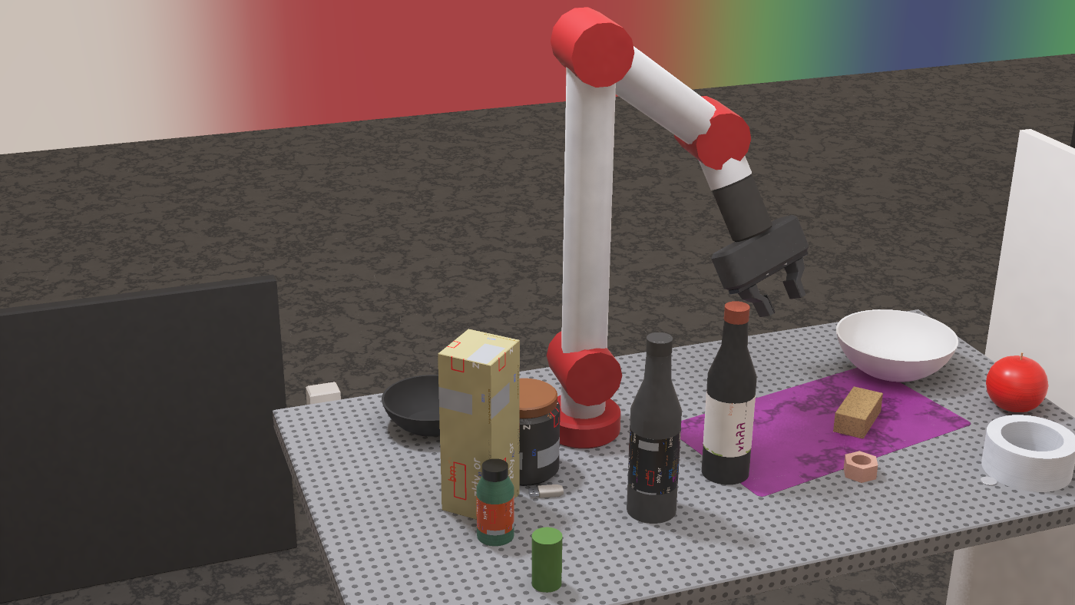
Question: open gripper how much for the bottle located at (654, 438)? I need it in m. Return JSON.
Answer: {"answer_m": 0.06}

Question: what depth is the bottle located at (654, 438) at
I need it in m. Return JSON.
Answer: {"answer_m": 1.61}

